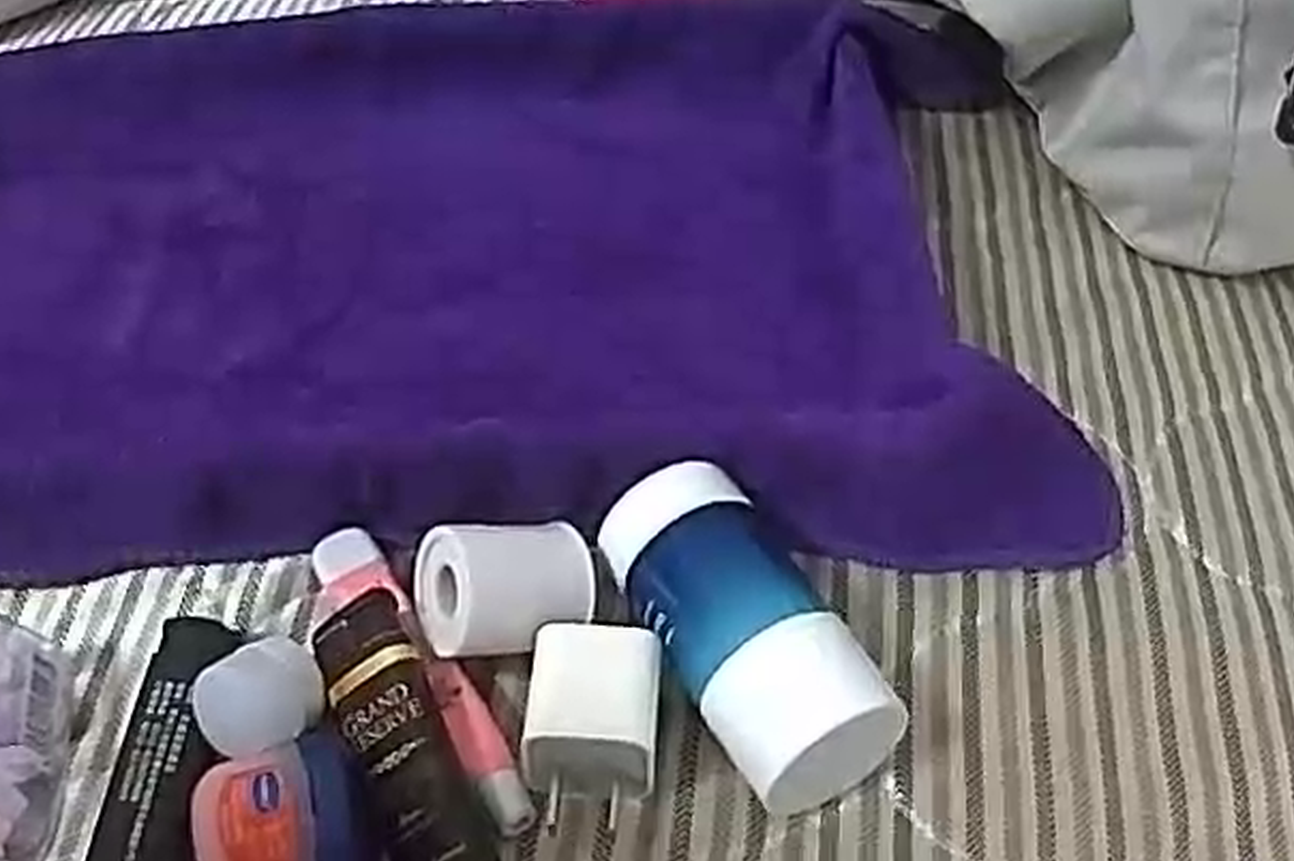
Tell me how long the white-capped blue bottle is, end to end. (in mm)
In the real world, the longest dimension of the white-capped blue bottle is about 80 mm.
Is it the purple towel at <183, 294> or the pink marker that's farther from the camera?
Seen from the camera, of the purple towel at <183, 294> and the pink marker the further one is the purple towel.
Find the distance between the white-capped blue bottle at <768, 660> and the purple towel at <183, 294>. (in mm)
distance from the white-capped blue bottle at <768, 660> to the purple towel at <183, 294> is roughly 224 mm
how wide the white-capped blue bottle is in mm?
The breadth of the white-capped blue bottle is about 33 mm.
What's the camera depth reading for the white-capped blue bottle in mm?
From where the picture was taken, the white-capped blue bottle is about 263 mm away.
